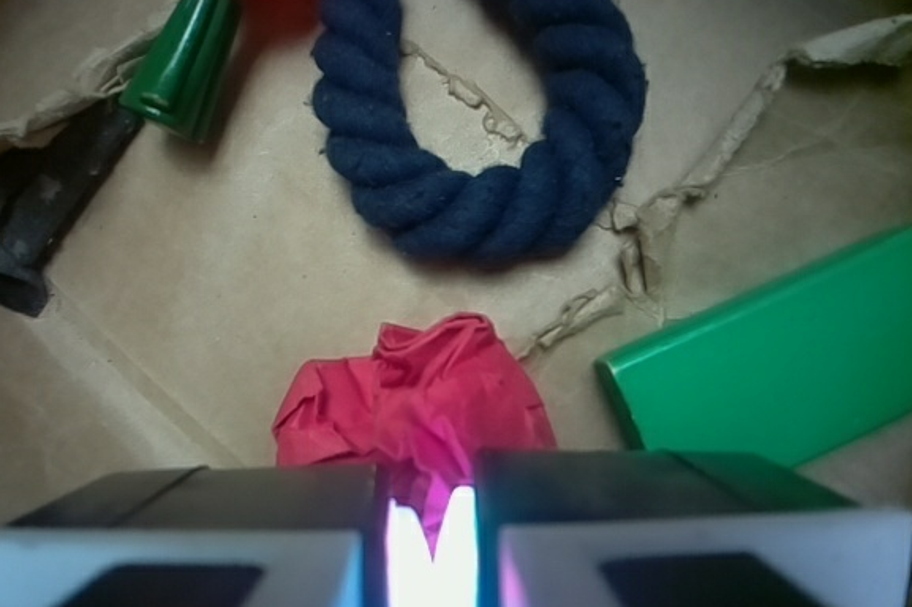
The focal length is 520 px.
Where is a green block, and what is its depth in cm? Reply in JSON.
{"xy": [800, 365], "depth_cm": 8.7}
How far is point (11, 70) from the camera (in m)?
0.128
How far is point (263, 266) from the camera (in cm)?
11.4
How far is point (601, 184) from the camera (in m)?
0.092
